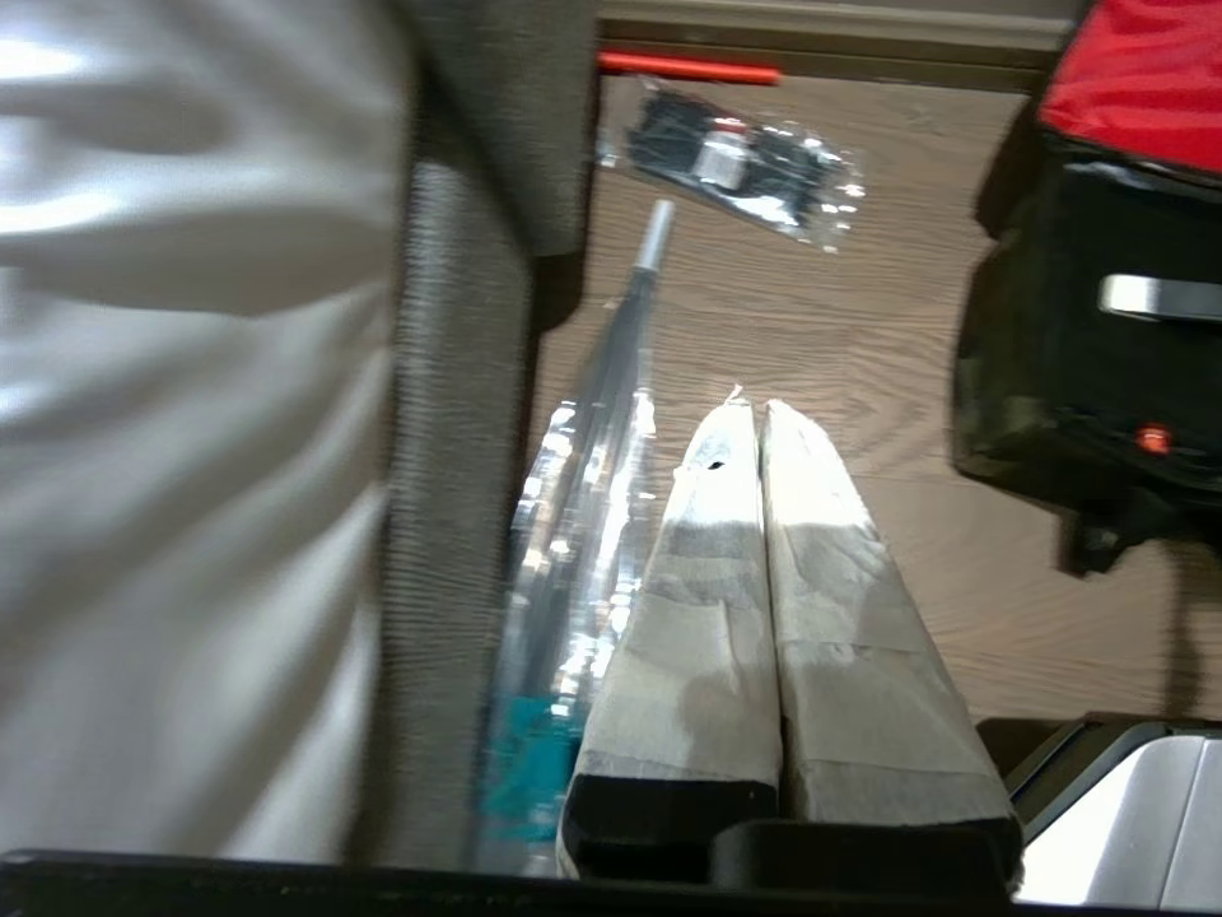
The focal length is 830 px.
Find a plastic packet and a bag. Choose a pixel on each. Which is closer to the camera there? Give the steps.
Plastic packet: pixel (752, 163), depth ≈ 72.6 cm
Bag: pixel (1221, 371), depth ≈ 54.2 cm
Depths: 54.2 < 72.6
Closer: bag
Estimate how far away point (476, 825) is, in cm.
55.8
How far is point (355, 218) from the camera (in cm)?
32.2
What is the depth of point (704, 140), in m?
0.729
